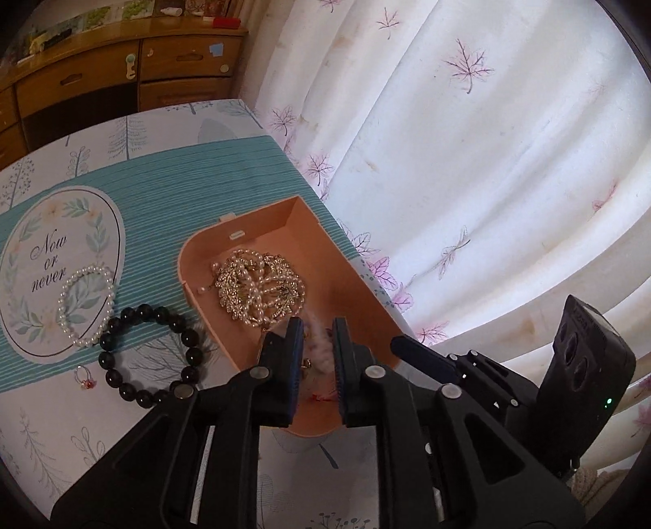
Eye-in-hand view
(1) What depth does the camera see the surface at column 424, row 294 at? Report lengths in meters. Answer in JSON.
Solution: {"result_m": 0.337}
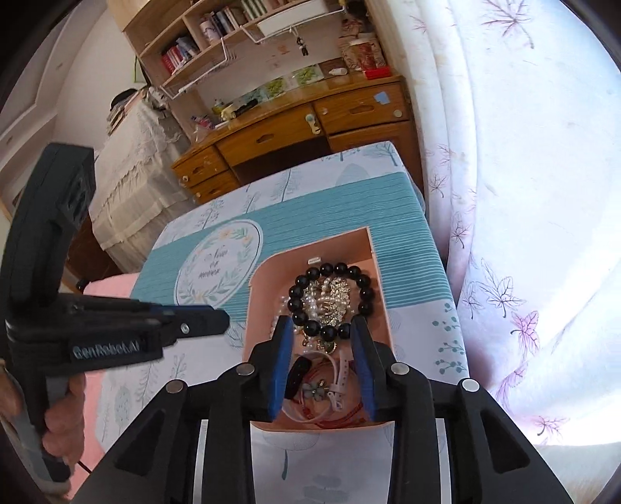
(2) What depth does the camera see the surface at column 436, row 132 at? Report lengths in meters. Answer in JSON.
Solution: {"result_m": 0.481}
